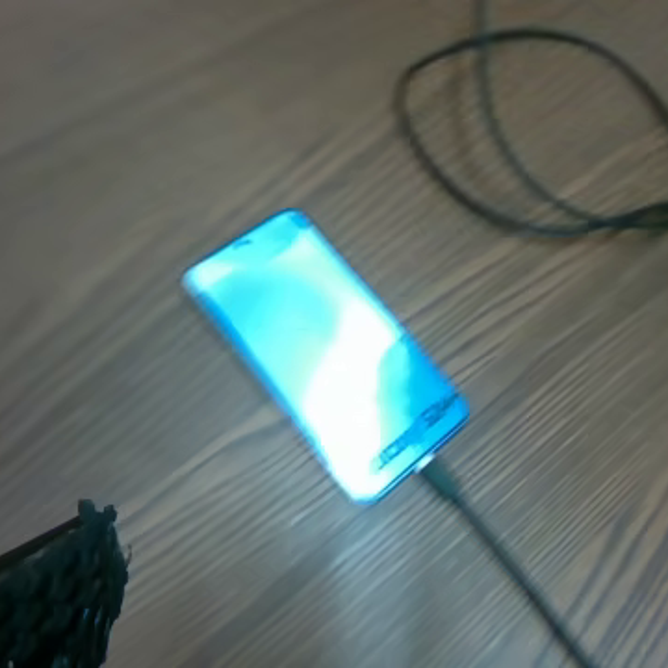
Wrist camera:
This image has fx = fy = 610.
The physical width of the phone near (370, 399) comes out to 76 millimetres.
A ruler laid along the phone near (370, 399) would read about 157 millimetres.
